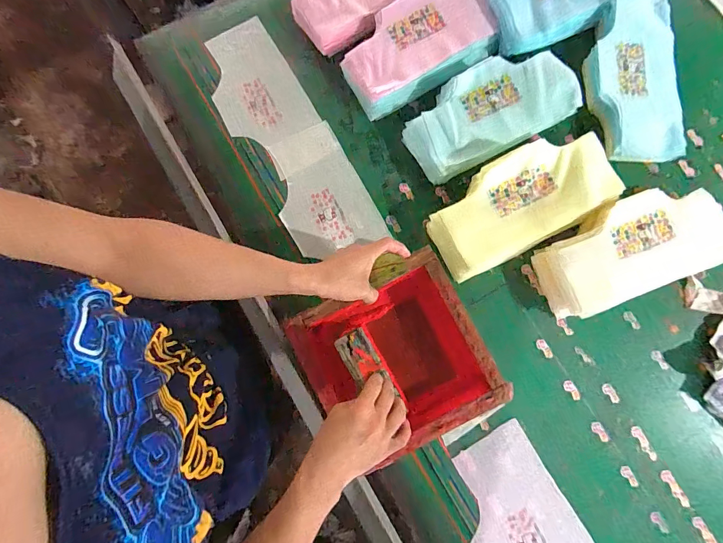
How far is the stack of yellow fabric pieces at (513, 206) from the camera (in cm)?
59.9
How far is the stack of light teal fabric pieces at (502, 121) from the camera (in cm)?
64.4
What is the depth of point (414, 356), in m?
0.525
